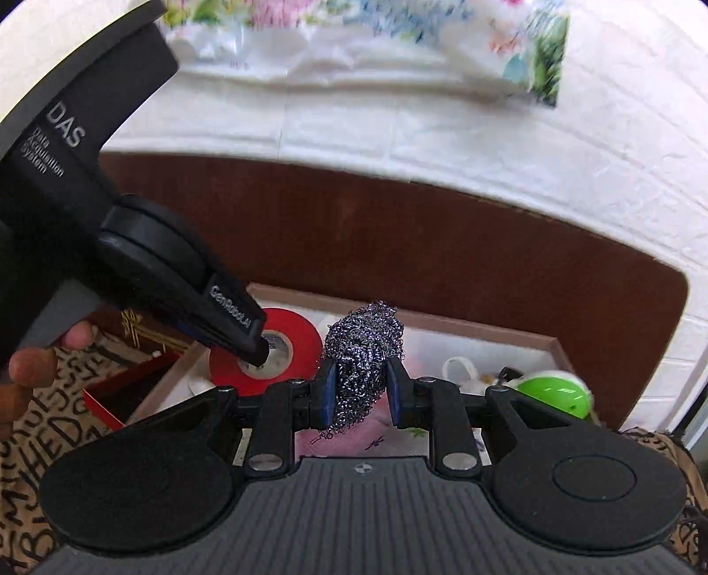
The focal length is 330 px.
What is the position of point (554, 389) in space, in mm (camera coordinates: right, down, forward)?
(130, 69, 190)

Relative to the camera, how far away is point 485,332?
0.291m

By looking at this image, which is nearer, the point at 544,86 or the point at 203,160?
the point at 544,86

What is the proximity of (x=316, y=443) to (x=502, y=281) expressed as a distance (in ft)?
0.699

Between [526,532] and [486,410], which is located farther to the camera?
[486,410]

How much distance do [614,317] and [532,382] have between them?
168 millimetres

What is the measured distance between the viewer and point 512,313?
291 millimetres

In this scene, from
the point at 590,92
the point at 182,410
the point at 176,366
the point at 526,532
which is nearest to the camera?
the point at 526,532

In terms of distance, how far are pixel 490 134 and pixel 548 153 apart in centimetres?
6.3

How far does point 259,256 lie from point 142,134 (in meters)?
0.217

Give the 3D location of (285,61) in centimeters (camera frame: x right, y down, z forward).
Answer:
(-6.9, -19.9, 23.6)

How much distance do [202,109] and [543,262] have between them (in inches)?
14.57

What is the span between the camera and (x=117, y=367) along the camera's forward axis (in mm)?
311

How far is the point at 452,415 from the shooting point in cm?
7.6

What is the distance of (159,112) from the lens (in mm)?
281

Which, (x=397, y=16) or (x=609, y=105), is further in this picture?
(x=609, y=105)

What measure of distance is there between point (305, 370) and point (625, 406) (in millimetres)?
415

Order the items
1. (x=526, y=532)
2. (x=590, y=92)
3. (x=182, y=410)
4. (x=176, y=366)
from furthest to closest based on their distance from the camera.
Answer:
(x=590, y=92)
(x=176, y=366)
(x=182, y=410)
(x=526, y=532)

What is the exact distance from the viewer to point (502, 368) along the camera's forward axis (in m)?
0.296

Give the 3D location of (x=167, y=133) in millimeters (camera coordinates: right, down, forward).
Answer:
(-217, -171, 290)

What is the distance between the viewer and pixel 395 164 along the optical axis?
0.290m

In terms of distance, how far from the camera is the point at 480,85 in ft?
0.743

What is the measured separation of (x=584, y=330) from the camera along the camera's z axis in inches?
11.29
